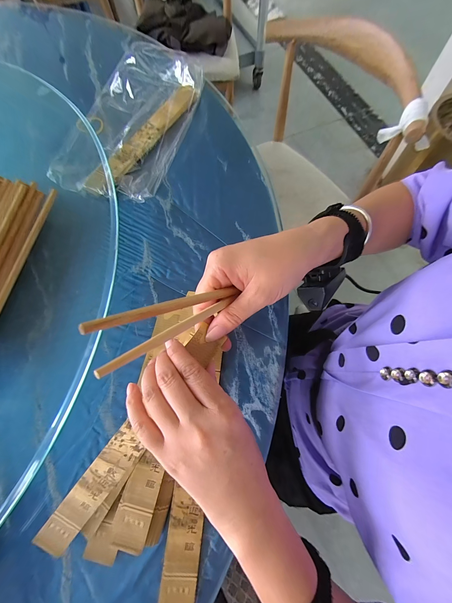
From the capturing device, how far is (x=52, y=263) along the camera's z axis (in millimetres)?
347

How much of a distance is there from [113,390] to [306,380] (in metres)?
0.28

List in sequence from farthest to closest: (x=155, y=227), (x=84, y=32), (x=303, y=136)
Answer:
(x=303, y=136) → (x=84, y=32) → (x=155, y=227)

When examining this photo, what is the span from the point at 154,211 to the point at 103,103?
0.25 m

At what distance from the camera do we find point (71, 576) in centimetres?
22.0

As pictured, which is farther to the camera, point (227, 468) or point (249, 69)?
point (249, 69)

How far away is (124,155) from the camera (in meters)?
0.41

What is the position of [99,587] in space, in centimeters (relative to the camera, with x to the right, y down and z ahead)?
(-12.0, 27.2, 21.5)

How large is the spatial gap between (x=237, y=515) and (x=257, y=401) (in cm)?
11.7

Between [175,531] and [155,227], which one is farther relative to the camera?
[155,227]

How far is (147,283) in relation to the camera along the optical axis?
34.0 cm

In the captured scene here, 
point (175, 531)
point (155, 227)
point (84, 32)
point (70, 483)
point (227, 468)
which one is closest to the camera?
point (227, 468)

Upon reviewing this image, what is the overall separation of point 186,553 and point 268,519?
0.365 feet

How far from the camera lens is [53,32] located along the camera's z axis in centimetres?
56.8

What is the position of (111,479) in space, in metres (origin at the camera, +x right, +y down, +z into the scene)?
(-0.109, 0.171, 0.224)

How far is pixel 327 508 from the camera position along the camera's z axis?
0.40 meters

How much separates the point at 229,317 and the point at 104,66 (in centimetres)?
61.3

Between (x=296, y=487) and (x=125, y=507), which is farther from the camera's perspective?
(x=296, y=487)

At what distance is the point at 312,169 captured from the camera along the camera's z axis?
82.8cm

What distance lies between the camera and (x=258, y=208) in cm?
37.1

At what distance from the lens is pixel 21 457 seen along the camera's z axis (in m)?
0.25

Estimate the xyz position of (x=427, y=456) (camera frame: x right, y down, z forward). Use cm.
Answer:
(13.5, 10.4, 15.4)

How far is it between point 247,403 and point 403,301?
186 mm
